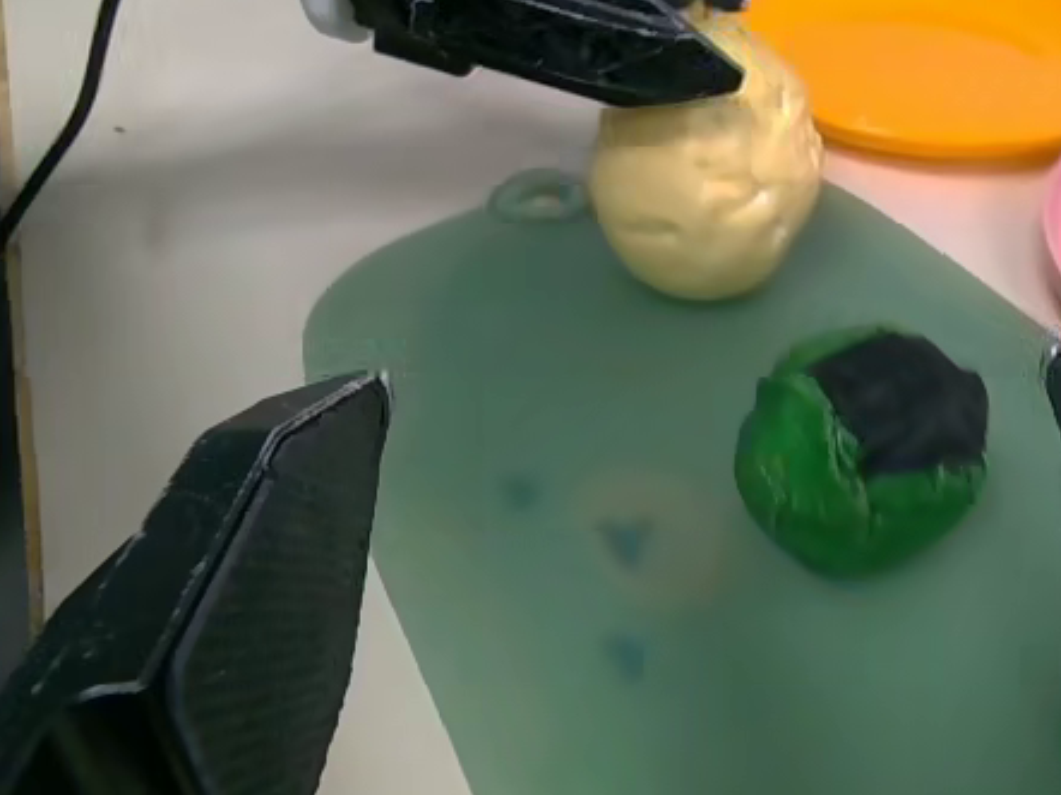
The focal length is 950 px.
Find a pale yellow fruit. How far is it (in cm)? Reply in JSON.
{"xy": [702, 188], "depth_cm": 26.5}
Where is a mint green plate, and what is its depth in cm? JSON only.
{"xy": [697, 728], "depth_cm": 20.0}
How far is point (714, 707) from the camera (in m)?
0.20
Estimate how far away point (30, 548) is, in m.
0.24
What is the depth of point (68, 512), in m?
0.25
